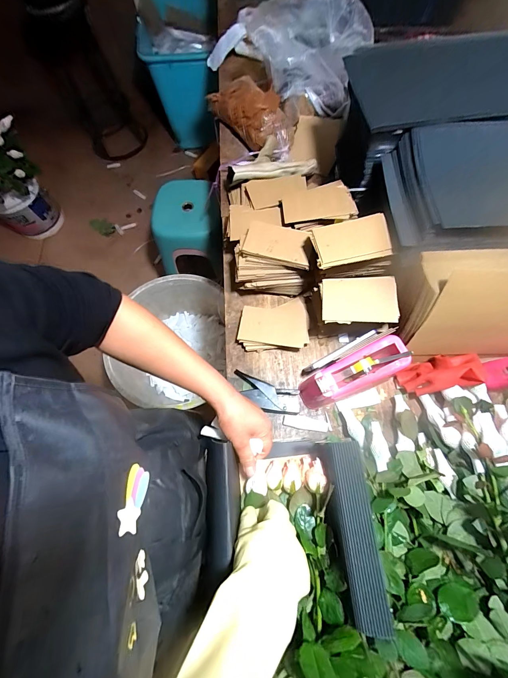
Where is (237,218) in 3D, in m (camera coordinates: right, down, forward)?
(-0.037, -0.278, 0.660)

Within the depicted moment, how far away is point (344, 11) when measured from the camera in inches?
28.23

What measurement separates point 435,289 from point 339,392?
246 mm

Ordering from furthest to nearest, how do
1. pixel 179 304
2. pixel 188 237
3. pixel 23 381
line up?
1. pixel 179 304
2. pixel 188 237
3. pixel 23 381

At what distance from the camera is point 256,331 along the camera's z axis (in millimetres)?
634

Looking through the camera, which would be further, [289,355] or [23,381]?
[289,355]

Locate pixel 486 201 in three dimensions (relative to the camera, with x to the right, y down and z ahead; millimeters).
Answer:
(512, -302, 618)

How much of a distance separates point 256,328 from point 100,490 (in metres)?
0.461

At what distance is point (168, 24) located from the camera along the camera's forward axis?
1.902 metres

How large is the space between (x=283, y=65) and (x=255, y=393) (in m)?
0.910

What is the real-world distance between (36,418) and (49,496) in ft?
0.179

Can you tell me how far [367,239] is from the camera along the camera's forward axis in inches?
20.67

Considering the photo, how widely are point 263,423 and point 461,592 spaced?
41.1 centimetres

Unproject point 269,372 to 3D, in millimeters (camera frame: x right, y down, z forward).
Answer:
(34, 72, 634)

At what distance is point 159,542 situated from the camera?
1.054 feet

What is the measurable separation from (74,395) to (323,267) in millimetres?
426

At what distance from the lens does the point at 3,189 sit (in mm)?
1437

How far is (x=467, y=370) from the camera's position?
0.541 metres

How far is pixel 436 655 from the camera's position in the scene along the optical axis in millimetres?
435

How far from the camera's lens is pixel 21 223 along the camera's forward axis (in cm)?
171.5

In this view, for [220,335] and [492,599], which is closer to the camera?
[492,599]

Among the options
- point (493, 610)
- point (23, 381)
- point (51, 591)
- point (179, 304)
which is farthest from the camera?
point (179, 304)

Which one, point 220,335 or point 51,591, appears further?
point 220,335
